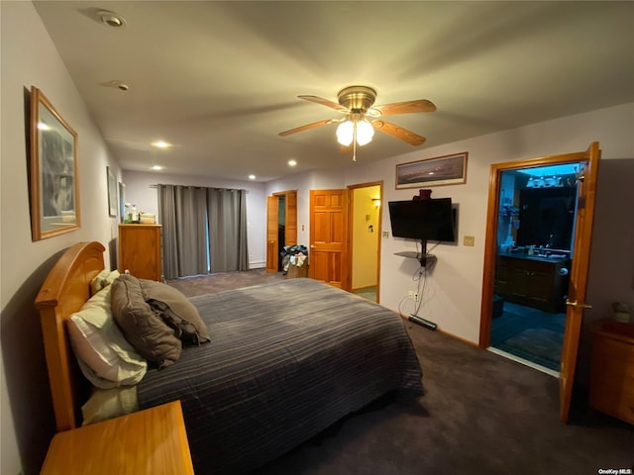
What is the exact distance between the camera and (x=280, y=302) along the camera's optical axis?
7.97 feet

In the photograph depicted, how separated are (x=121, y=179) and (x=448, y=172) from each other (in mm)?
5571

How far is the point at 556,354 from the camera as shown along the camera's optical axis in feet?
9.42

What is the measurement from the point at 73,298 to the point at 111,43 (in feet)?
4.37

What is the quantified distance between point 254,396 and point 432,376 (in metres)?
1.83

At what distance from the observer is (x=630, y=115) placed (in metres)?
2.06

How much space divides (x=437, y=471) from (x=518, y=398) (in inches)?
45.7

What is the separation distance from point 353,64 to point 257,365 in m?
1.84

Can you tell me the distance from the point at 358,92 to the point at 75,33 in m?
1.57

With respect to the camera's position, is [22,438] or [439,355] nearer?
[22,438]

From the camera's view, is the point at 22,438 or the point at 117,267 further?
the point at 117,267

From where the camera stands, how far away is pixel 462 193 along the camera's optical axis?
3148mm

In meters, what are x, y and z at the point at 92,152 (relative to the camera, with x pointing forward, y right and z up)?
(2.36, -2.00, 0.76)

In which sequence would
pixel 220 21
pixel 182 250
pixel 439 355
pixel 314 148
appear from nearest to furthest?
pixel 220 21, pixel 439 355, pixel 314 148, pixel 182 250

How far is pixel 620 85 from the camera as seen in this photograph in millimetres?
1782

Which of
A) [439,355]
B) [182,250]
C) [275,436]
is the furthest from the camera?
[182,250]

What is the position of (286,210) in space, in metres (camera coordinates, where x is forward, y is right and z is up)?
(6.11, -0.70, 0.63)

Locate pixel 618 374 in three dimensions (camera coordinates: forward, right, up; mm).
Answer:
(1889, 2155, -980)

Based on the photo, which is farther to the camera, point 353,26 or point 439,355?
point 439,355

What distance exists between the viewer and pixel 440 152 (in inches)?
131

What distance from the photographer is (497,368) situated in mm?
2623

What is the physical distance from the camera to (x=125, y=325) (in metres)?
1.33

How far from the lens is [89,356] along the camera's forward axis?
116 centimetres
